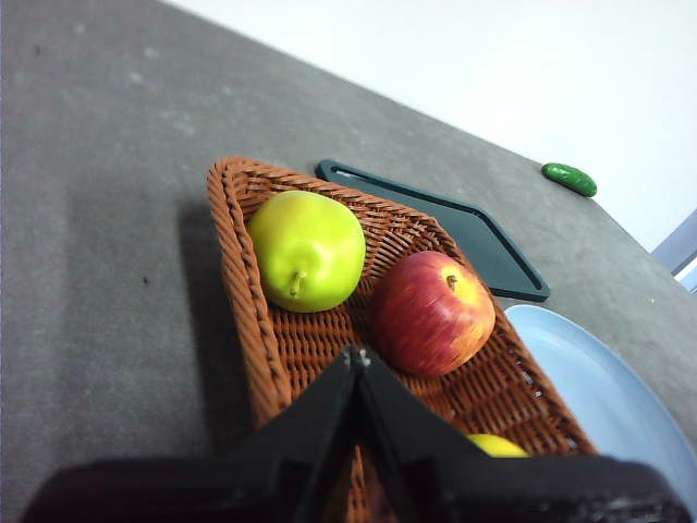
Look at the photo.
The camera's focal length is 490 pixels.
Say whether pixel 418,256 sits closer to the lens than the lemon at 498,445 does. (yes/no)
no
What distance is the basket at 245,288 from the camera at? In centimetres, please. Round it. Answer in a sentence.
The distance from the camera to the basket at 245,288 is 22 cm.
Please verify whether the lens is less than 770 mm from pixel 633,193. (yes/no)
no
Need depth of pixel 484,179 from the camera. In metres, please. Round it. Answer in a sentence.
Pixel 484,179 has a depth from the camera of 0.80 m.
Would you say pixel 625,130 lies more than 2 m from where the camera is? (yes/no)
no
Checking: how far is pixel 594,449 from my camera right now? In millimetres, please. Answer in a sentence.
In this image, the depth of pixel 594,449 is roughly 273 mm.
